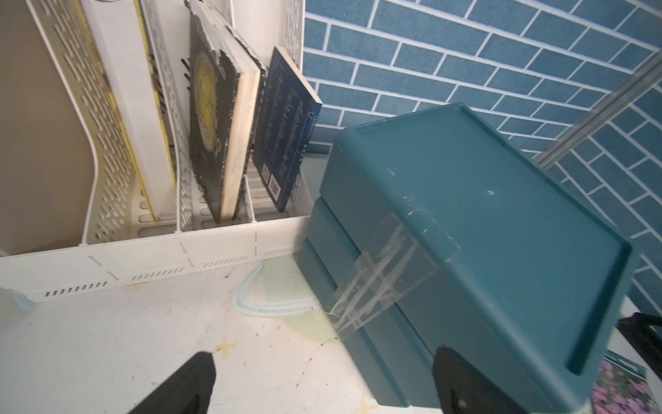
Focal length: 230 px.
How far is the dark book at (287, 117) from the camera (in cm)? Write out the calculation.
Actual size ≈ 18.9 cm
Edges: (271, 197), (298, 69)
Size in pixels = √((298 - 271)² + (197 - 69)²) = 131 px
Depth = focal length × actual size / size in pixels = 230 × 18.9 / 131 = 33.2 cm
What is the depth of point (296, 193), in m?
0.391
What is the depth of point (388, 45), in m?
0.386
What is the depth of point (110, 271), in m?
0.260
